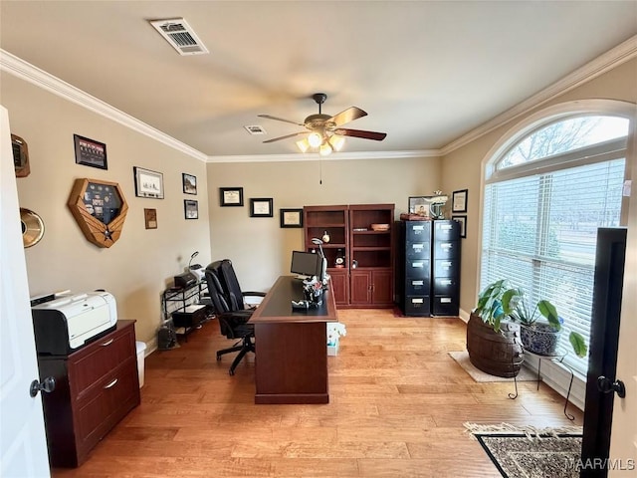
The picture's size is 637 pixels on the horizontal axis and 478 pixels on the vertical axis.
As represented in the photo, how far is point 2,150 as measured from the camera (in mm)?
933

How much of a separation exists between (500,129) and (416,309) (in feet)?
8.52

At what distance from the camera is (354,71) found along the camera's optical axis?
2004mm

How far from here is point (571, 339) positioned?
6.49ft

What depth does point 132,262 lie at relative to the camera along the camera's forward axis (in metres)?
2.93

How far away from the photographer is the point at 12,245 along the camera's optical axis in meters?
0.96

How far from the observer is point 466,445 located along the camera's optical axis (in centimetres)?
183

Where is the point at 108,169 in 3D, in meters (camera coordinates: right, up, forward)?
(-2.02, 0.67, 2.65)

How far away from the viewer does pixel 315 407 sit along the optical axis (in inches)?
86.4

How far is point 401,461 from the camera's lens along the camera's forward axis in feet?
5.65

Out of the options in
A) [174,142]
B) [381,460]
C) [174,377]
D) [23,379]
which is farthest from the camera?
[174,142]

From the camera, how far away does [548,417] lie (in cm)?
207

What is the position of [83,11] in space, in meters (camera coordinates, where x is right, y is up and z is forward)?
(-1.20, 1.16, 1.40)

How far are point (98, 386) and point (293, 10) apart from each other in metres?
2.58

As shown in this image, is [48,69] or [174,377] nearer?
[48,69]

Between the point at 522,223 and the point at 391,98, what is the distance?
1.88 m

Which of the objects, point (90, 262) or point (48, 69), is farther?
point (90, 262)

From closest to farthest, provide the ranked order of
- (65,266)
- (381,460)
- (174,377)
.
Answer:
(381,460)
(65,266)
(174,377)

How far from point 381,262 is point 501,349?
2.46 m

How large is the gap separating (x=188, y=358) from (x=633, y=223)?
3505 millimetres

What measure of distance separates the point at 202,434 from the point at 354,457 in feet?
3.51

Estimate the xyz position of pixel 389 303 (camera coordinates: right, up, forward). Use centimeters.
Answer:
(118, -107, 457)

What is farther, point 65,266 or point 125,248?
point 125,248
